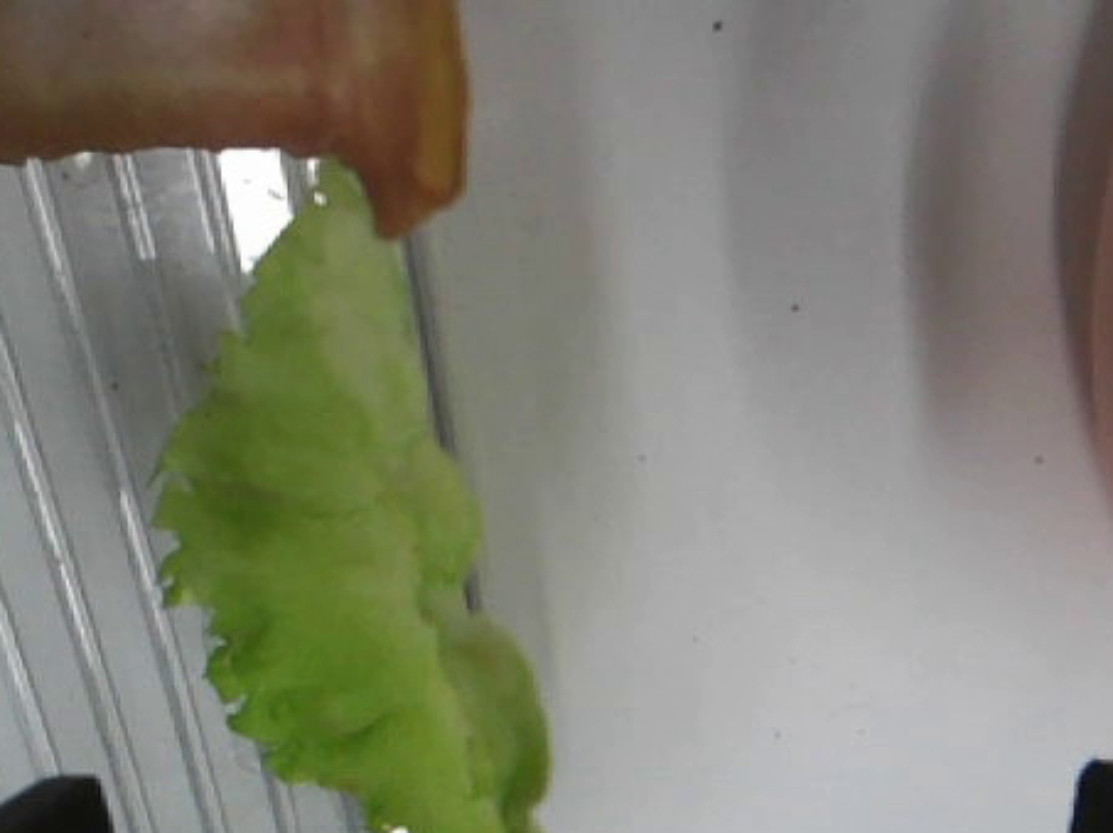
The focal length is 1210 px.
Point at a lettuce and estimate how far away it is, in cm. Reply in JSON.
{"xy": [352, 640], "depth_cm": 17.3}
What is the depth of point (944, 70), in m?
0.17
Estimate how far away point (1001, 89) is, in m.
0.17
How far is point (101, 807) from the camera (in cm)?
11.7
